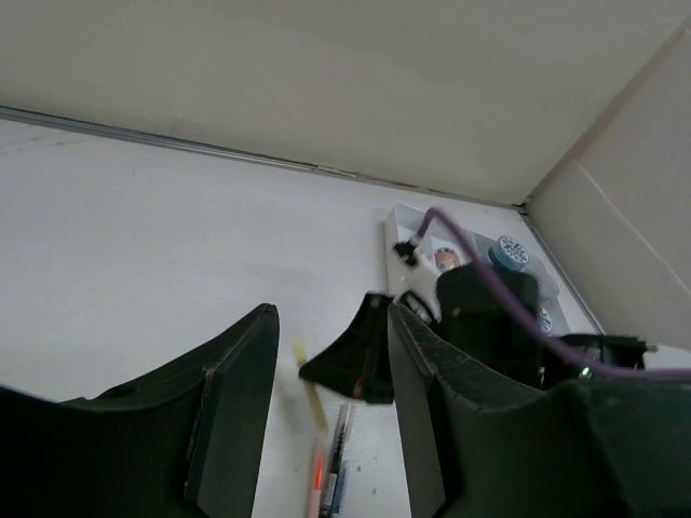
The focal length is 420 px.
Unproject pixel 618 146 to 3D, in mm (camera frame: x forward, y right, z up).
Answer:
(864, 557, 246)

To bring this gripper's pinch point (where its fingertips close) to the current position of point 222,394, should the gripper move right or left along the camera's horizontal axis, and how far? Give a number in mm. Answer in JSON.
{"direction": "left", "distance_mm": 20}

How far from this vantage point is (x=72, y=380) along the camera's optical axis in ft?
1.276

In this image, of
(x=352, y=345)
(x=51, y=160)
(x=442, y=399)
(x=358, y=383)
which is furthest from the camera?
(x=51, y=160)

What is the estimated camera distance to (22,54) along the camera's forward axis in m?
0.523

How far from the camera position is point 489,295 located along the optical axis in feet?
0.944

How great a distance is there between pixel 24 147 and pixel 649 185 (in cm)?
102.8

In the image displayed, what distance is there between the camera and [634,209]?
0.828m

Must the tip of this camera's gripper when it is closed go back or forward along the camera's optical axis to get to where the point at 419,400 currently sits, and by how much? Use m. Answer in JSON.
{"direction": "back", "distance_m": 0.064}

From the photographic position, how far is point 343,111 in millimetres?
714

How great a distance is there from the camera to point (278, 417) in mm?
446

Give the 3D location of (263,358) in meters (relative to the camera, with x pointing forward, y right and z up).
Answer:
(0.124, -0.025, -0.028)

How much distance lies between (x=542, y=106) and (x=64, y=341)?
2.832 ft

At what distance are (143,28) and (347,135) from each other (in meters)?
0.347

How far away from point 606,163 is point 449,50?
45.4 centimetres

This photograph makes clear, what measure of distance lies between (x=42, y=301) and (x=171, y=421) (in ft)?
1.502

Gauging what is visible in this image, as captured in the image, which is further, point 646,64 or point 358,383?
point 646,64

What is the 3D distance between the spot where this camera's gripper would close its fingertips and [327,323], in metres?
0.408

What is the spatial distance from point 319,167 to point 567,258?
23.50 inches

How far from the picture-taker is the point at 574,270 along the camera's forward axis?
36.57 inches

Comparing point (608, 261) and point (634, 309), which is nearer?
point (634, 309)

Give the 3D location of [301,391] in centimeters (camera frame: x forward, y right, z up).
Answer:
(47.7, -5.3, -14.2)

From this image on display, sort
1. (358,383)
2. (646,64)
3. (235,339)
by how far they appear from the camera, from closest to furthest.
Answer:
(235,339), (358,383), (646,64)

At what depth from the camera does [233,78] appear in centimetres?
62.2

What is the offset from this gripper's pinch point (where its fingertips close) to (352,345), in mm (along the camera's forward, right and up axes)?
(254, 10, -61)

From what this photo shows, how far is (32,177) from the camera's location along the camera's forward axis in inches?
19.99

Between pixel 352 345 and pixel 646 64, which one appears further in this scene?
pixel 646 64
